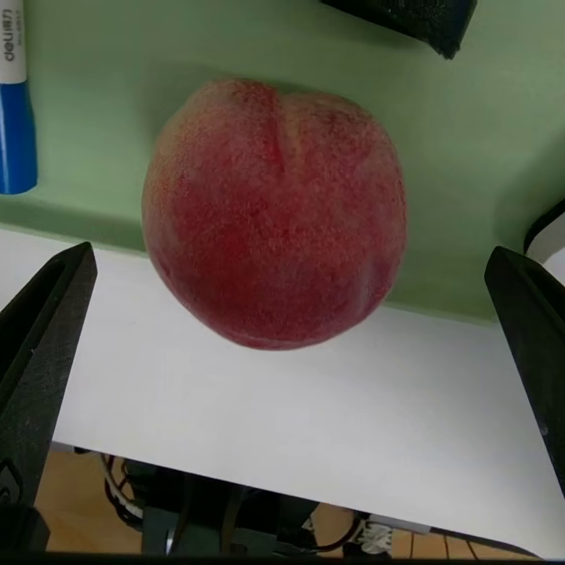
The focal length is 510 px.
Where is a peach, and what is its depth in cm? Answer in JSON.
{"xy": [274, 191], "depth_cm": 10.4}
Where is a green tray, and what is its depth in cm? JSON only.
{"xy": [508, 118], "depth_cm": 14.9}
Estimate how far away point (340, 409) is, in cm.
22.9
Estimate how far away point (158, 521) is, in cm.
40.3
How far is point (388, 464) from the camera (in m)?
0.245
